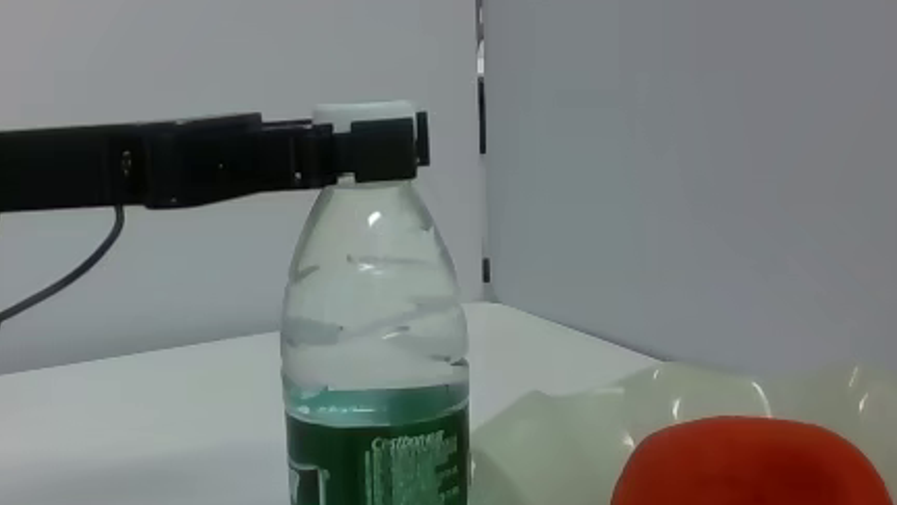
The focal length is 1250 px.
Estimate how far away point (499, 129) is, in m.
0.863
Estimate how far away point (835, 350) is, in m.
0.622
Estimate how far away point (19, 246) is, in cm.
78.0
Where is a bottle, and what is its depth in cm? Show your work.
Pixel: (374, 333)
Edges: (287, 427), (465, 419)
Apparent span = √((465 − 287)² + (427 − 419)²) = 178 px
Physical span ≈ 5.6 cm
Distance from the camera = focal length × physical span / apparent span = 1250 × 5.6 / 178 = 39.3 cm
